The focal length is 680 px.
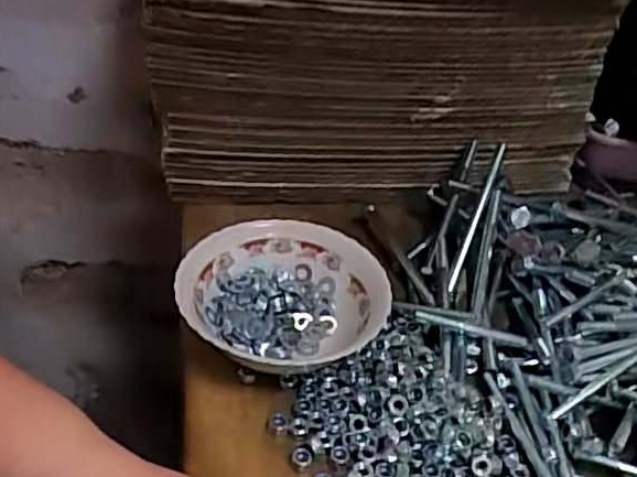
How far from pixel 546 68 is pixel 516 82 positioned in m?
0.029

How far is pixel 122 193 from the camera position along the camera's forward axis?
2.844 feet

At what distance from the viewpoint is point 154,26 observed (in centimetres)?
51.5

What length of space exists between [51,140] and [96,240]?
0.150m

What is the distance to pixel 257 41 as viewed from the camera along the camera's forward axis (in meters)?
0.529

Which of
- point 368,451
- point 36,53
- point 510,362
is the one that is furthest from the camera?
point 36,53

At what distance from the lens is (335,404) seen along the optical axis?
45.6 cm

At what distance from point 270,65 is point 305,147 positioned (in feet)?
0.293

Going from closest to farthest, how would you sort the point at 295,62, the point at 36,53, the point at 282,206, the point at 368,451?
the point at 368,451
the point at 295,62
the point at 282,206
the point at 36,53

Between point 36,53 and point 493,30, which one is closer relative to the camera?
point 493,30

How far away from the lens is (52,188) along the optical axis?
33.83 inches

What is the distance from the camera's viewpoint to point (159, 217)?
2.907 ft

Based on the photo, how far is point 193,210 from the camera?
64.8 cm

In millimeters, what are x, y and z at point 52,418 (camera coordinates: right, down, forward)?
(-114, 77, 289)

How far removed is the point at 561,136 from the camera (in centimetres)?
67.1

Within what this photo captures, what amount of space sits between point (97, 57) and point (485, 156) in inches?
17.32

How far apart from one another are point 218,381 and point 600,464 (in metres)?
0.252

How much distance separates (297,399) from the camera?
463 mm

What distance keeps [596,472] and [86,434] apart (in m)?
0.320

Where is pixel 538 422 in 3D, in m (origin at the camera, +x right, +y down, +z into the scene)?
(0.147, 0.123, 0.462)

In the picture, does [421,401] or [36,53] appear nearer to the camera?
[421,401]

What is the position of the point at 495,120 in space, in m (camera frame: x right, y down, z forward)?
(0.165, -0.110, 0.644)

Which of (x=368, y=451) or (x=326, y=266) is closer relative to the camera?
(x=368, y=451)
